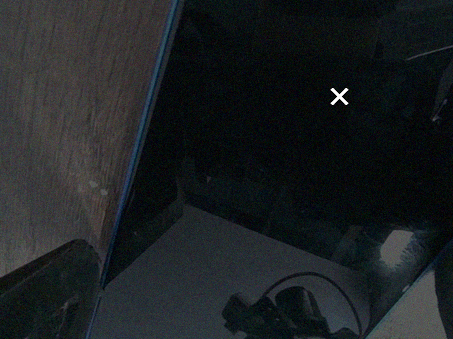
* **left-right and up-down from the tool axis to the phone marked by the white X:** right: 1 centimeter / up: 5 centimeters
